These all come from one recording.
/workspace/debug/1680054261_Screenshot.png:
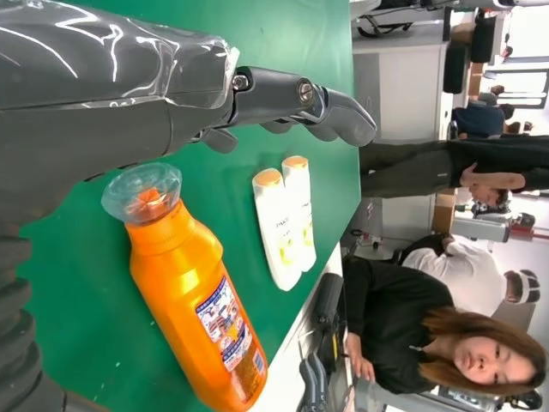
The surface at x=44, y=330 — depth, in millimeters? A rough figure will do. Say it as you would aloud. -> Two hundred forty-four millimetres.
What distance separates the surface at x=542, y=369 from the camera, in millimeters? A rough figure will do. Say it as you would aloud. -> Eight hundred seventy-four millimetres.
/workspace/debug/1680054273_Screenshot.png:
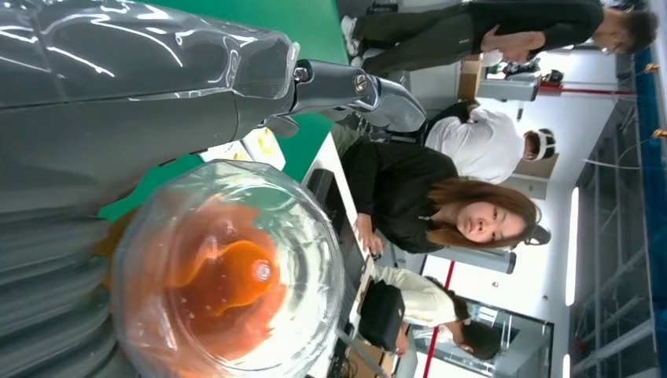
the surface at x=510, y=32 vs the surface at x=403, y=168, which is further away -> The surface at x=510, y=32.
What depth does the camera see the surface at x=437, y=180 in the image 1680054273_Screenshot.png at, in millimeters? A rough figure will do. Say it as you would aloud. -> Nine hundred twenty-nine millimetres.
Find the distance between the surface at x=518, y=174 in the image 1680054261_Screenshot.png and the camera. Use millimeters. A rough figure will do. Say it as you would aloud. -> One thousand five hundred thirty-five millimetres.
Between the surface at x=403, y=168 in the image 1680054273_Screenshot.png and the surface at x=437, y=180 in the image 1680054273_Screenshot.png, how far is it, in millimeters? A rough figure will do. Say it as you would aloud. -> Ninety-six millimetres.
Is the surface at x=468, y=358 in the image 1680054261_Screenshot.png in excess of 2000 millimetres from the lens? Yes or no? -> No.
